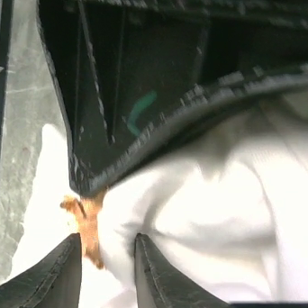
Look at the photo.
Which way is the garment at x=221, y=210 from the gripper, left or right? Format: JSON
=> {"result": "right"}
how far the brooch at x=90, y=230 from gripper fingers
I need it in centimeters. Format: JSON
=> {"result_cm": 1.5}
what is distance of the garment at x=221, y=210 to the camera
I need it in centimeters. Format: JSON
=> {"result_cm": 11.1}
